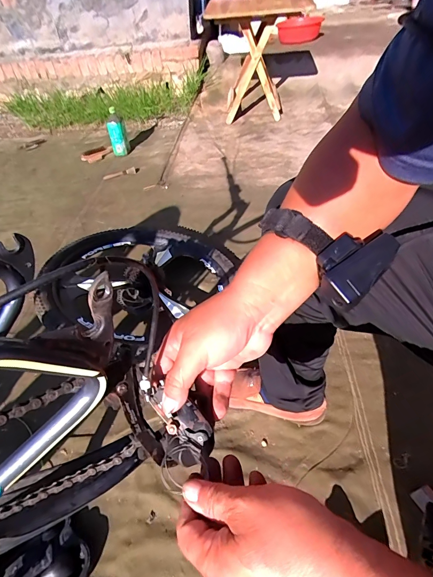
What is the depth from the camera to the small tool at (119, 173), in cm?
157.4
